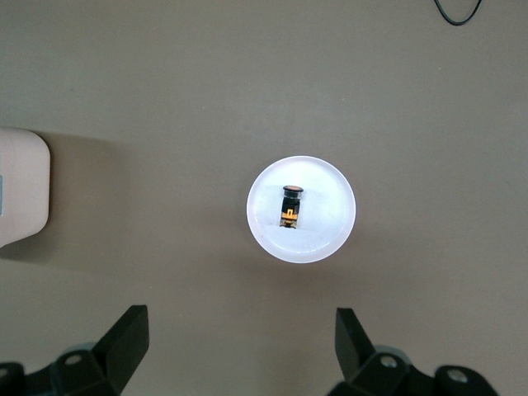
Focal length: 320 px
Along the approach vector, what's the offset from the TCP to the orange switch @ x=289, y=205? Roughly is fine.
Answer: It's 37 cm.
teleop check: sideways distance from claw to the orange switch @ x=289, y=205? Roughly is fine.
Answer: 5 cm to the right, approximately.
